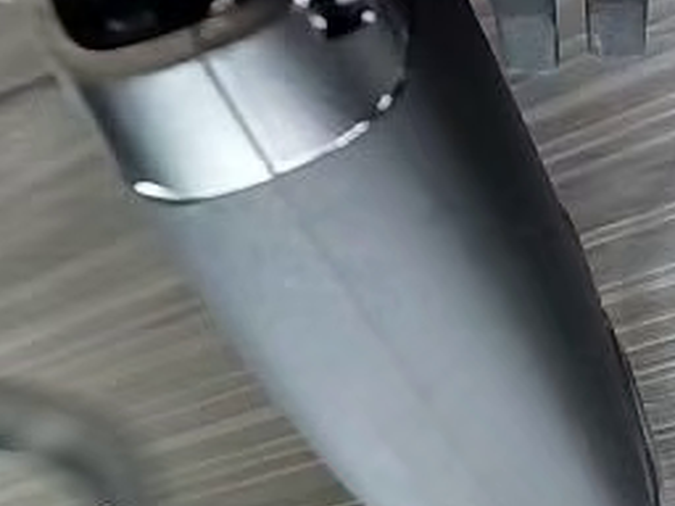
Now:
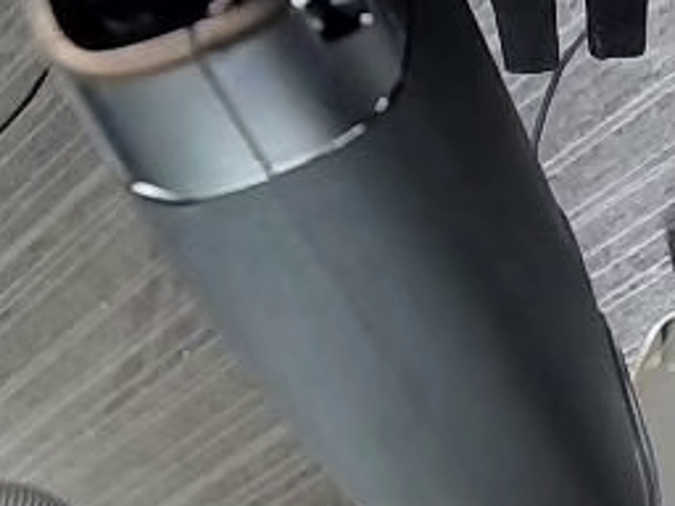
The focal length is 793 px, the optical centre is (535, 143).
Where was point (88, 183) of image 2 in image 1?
hidden
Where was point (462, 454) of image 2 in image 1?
moved
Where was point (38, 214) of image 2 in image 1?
hidden
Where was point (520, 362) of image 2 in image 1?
on the gripper
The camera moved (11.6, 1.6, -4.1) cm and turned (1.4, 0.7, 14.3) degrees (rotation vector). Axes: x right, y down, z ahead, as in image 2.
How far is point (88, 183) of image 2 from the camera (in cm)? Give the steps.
Match in image 1: hidden, so can't triangulate
Estimated depth ≈ 83.8 cm
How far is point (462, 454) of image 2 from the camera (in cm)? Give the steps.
Match in image 1: it moved, so can't triangulate
Estimated depth ≈ 8.5 cm
